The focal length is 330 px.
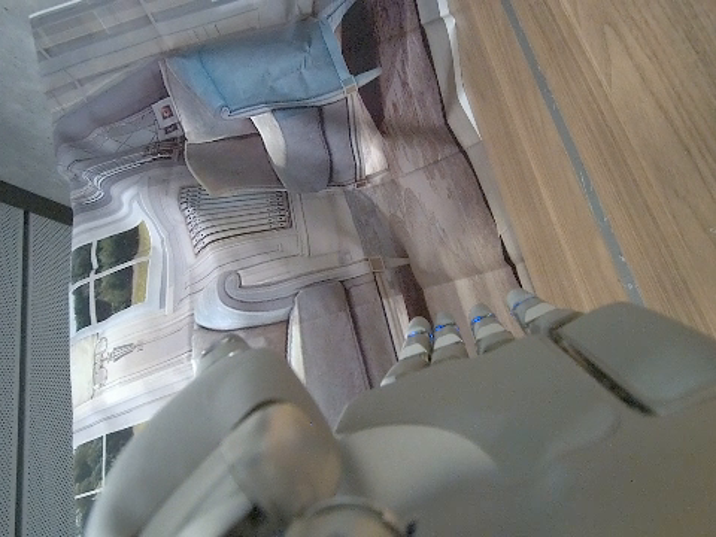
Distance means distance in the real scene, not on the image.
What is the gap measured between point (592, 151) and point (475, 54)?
330mm

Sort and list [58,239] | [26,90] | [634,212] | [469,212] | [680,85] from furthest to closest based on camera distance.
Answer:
[58,239] > [26,90] > [469,212] > [634,212] > [680,85]

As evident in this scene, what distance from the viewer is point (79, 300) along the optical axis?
68.1 centimetres

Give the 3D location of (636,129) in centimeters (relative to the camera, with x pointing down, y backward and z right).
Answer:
(-8.9, -21.7, 19.3)

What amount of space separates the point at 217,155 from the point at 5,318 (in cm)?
105.1

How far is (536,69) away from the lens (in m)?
0.338

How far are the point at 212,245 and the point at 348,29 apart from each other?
43.1 centimetres

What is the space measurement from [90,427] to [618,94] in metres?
0.820

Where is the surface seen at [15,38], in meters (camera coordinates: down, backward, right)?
(-0.501, -0.890, -0.807)

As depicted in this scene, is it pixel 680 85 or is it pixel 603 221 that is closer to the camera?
pixel 680 85

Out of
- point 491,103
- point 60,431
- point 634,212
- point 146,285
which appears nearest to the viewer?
point 634,212

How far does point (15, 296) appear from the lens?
1.227 meters

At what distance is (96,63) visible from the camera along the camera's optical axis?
2.695ft

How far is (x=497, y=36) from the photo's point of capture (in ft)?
1.378

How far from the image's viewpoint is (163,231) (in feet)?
2.137

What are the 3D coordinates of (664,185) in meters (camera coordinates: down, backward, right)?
(-0.050, -0.203, 0.202)

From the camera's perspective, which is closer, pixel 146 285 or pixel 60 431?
pixel 146 285

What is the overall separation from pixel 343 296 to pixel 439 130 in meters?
0.367

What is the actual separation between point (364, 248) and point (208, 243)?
0.262m

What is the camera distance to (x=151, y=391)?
55.4 centimetres

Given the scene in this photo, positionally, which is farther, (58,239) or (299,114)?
(58,239)

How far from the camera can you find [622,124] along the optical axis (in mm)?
230

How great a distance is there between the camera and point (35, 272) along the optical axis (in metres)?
1.286
